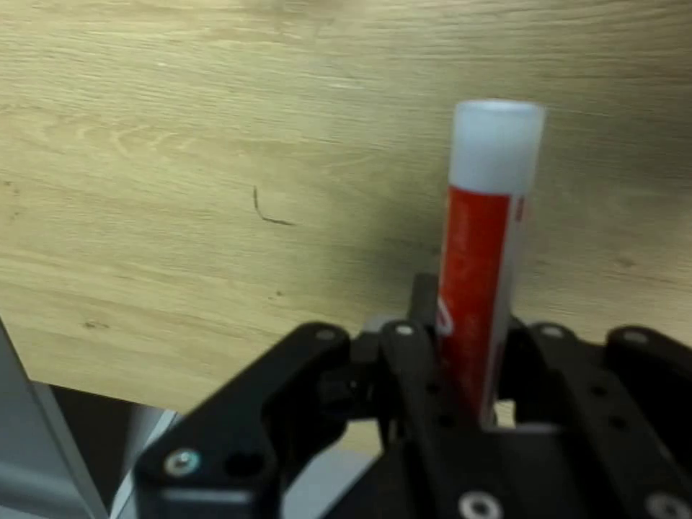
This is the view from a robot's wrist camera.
Q1. For this image, determine the depth of the marker at <483, 246>. (Unit: inches) Leave out the unit.
A1. 4.7

Q2. Looking at this photo, what's the depth of the surface at <49, 120>? (Unit: inches) Leave out the unit.
A2. 14.5

Q3. Please report how much more distance separates the camera from the surface at <54, 171> than from the surface at <492, 153>. (Unit: inches) Leave out the unit.
A3. 11.1

Q4. How far is the surface at <391, 66> from where the picture was taken? (Unit: inches) Leave out the unit.
A4. 11.9

Q5. At what distance from the camera does the surface at <445, 476> appear? (Unit: inches) Leave out the unit.
A5. 3.0

Q6. At what distance from the camera does the surface at <592, 407> appear? (Unit: inches) Leave out the unit.
A6. 3.7

Q7. Give me the direct distance from the marker at <483, 246> to the surface at <46, 155>. (Unit: inches) Leave out the unit.
A7. 14.8

